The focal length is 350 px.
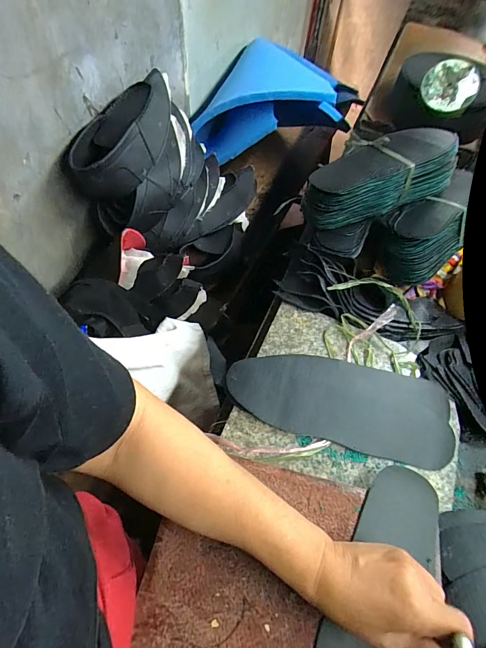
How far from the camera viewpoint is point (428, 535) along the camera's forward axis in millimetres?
362

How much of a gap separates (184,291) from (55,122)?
14.92 inches

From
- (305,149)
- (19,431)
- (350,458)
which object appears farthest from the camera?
(305,149)

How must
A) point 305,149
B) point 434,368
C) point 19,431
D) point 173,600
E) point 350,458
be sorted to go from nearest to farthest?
1. point 19,431
2. point 173,600
3. point 350,458
4. point 434,368
5. point 305,149

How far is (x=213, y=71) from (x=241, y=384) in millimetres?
1018

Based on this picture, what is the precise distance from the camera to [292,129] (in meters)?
1.204

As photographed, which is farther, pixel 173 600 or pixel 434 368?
pixel 434 368

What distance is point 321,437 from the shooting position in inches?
16.62

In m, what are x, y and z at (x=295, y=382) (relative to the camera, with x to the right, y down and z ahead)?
(0.068, 0.075, 0.453)

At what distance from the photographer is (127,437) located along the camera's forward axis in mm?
288

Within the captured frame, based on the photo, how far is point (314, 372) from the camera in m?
0.464

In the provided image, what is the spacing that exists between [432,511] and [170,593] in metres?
0.275

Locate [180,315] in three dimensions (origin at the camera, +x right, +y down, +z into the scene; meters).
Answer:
(-0.125, -0.017, 0.707)

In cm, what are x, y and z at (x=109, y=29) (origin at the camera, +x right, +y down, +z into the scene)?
(-26.3, -58.0, 69.4)

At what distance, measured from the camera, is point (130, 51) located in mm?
751

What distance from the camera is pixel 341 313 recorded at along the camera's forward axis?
1.715 feet

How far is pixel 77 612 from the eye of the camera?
24.1 centimetres

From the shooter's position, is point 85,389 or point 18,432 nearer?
point 18,432

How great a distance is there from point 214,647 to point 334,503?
165 mm

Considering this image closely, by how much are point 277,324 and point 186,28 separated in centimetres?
82.8

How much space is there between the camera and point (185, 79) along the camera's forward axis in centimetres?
93.0

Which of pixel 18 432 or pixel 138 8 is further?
pixel 138 8

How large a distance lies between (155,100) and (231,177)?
0.821ft
